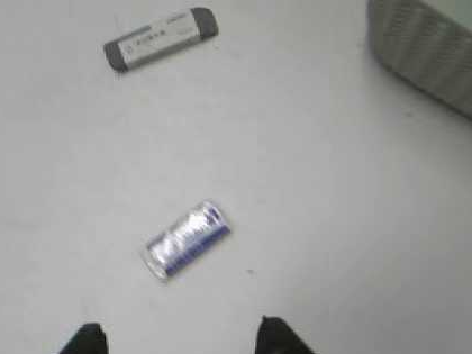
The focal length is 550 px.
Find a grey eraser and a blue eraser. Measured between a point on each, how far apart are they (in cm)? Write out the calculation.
Grey eraser: at (161, 37), depth ≈ 30.8 cm
Blue eraser: at (185, 238), depth ≈ 30.7 cm
Difference in the image plane ≈ 11.3 cm
Depth difference = 30.8 - 30.7 = 0.1 cm
Distance = sqrt(difference in the image plane^2 + depth difference^2) = sqrt(11.3^2 + 0.1^2) = 11.3 cm
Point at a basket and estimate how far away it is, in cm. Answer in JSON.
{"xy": [455, 57], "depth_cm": 23.3}
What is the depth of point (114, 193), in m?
0.312
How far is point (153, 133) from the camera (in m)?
0.314
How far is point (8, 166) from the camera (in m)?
0.317
